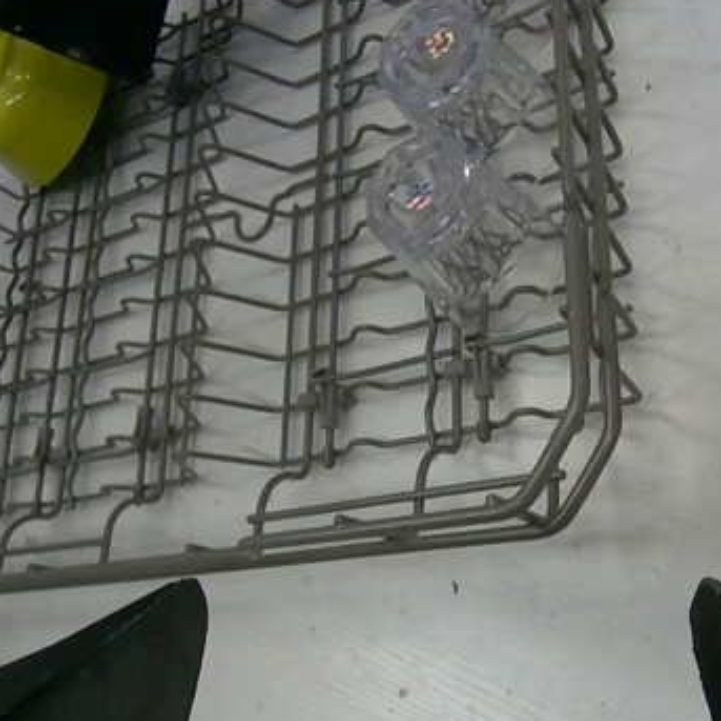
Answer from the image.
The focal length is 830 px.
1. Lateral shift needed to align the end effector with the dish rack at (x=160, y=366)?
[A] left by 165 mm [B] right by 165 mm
A
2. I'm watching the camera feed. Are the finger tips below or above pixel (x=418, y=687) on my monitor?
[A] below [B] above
B
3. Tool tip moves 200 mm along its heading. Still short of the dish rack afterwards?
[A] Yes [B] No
A
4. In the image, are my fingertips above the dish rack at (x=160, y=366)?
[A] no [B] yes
A
